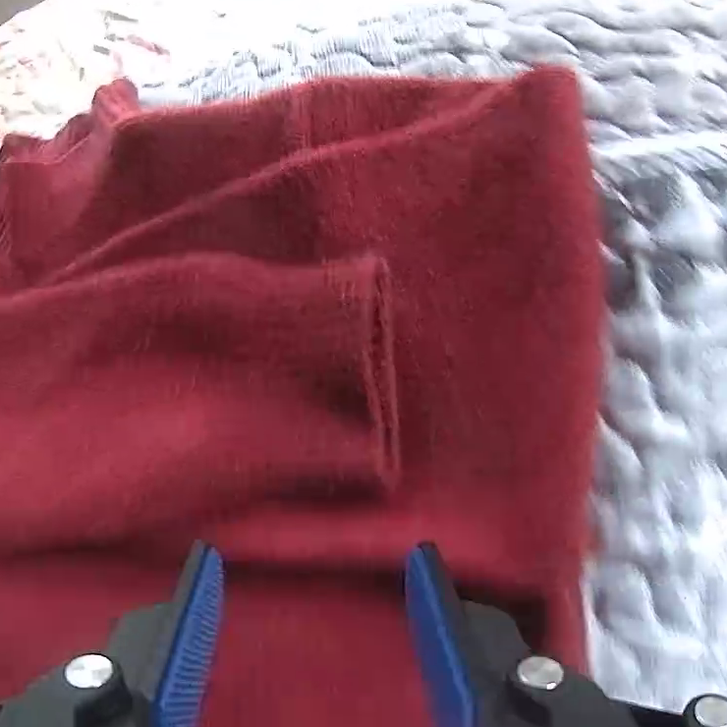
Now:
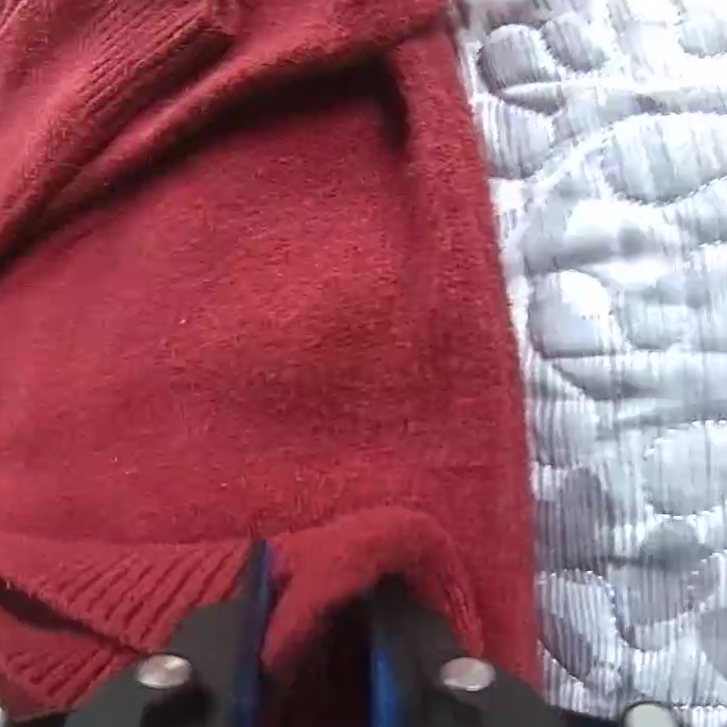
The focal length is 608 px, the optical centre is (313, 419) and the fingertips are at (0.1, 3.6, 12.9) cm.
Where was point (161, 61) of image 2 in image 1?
[308, 479]
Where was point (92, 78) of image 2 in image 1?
[211, 442]
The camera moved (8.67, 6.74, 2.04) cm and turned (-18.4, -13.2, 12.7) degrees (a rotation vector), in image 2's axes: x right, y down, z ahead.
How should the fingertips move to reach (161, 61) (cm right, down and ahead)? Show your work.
In image 1: (308, 479)
Lens distortion: too large to triangulate
Depth by eye ≈ 16.1 cm
Right of the camera ≈ -4.7 cm
Down from the camera ≈ -11.1 cm
Offset = (right, down, depth) - fingertips = (-4.7, -11.1, 16.1) - (0.1, 3.6, 12.9) = (-4.8, -14.7, 3.2) cm
Would the fingertips close on that exact spot? no
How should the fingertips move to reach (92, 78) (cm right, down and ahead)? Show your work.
In image 1: (211, 442)
Lens distortion: too large to triangulate
Depth by eye ≈ 17.7 cm
Right of the camera ≈ -7.7 cm
Down from the camera ≈ -11.9 cm
Offset = (right, down, depth) - fingertips = (-7.7, -11.9, 17.7) - (0.1, 3.6, 12.9) = (-7.8, -15.5, 4.8) cm
Would the fingertips close on that exact spot? no
